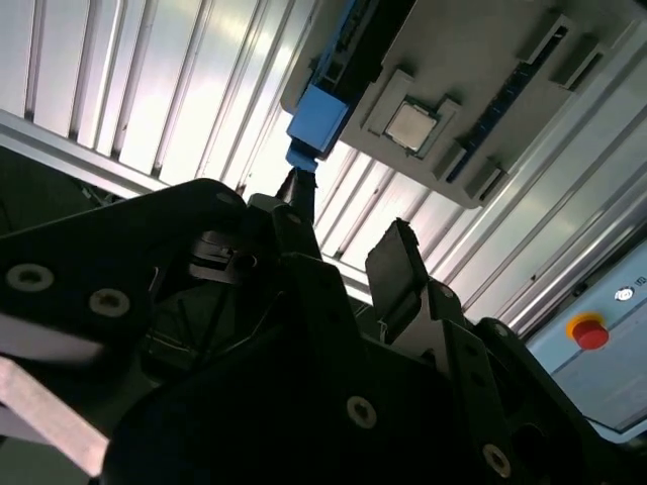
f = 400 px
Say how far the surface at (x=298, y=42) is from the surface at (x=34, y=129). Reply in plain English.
distance from the surface at (x=298, y=42) to the surface at (x=34, y=129) is roughly 258 mm
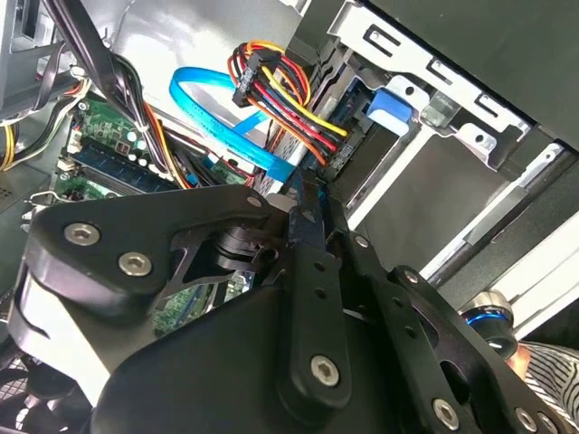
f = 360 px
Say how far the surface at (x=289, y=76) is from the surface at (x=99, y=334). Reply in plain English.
distance from the surface at (x=289, y=76) to the surface at (x=99, y=334) is roughly 156 mm
